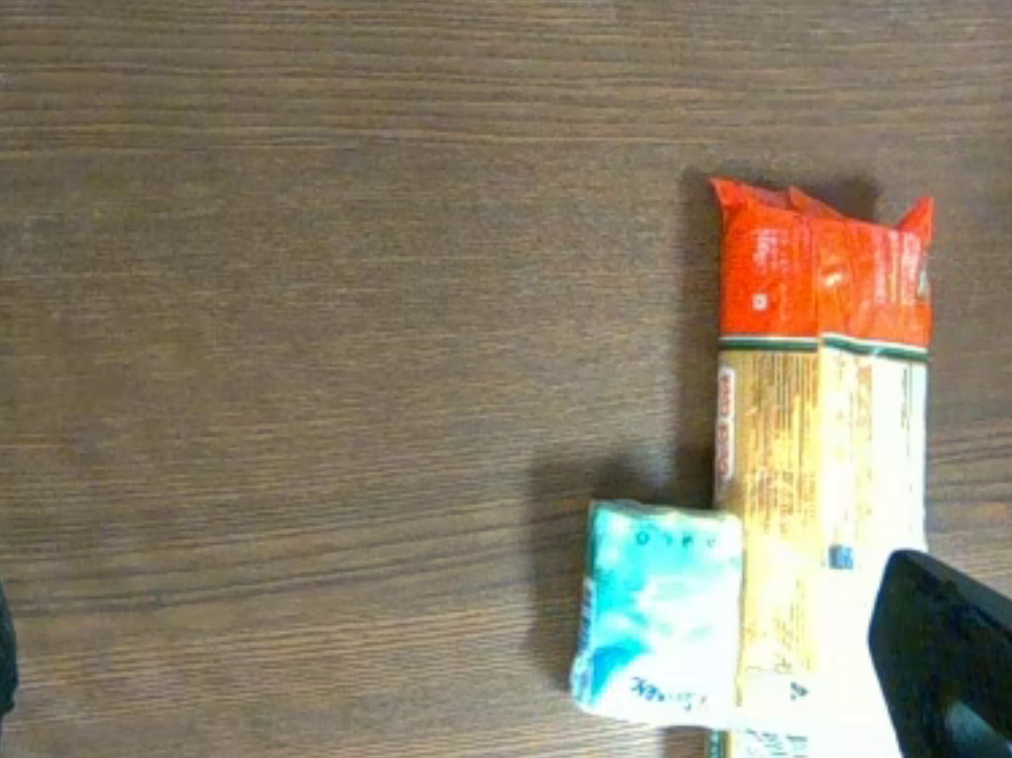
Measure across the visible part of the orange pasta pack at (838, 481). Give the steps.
True span ≈ 7.6 cm
Edges: (717, 480), (922, 482)
Span in the image = √((922 − 717)² + (482 − 480)²) = 205 px
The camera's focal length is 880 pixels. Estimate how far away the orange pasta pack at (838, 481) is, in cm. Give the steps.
Depth = focal length × true span / span in the image = 880 × 7.6 / 205 = 32.6 cm
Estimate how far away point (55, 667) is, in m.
0.302
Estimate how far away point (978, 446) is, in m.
0.376
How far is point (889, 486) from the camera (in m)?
0.324
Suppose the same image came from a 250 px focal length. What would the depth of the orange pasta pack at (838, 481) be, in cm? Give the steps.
Depth = focal length × true span / span in the image = 250 × 7.6 / 205 = 9.3 cm
